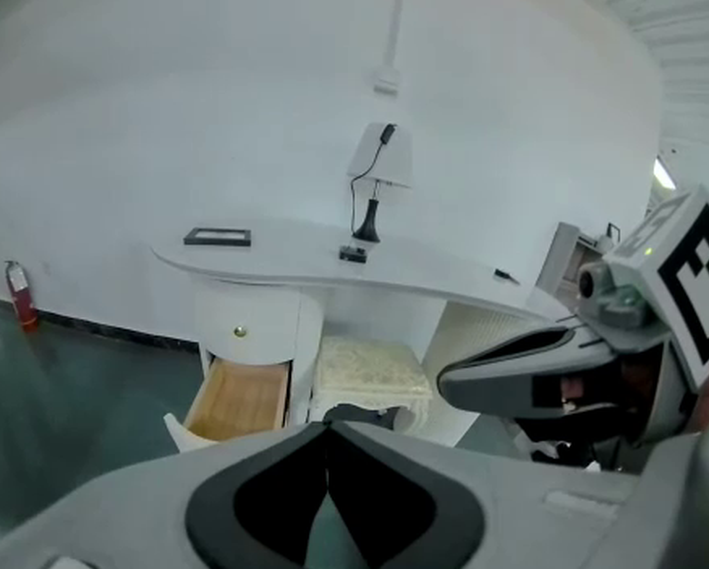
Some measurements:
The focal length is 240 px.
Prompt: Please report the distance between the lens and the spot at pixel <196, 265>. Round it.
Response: 16 inches

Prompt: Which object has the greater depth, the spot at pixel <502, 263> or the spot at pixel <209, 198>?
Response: the spot at pixel <502, 263>

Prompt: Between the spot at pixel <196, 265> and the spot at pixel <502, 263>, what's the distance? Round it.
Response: 50 inches

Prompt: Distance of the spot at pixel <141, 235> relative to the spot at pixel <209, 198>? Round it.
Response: 15 inches

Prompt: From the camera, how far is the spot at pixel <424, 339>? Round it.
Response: 49 inches

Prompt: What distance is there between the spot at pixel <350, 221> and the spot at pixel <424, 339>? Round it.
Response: 28 inches

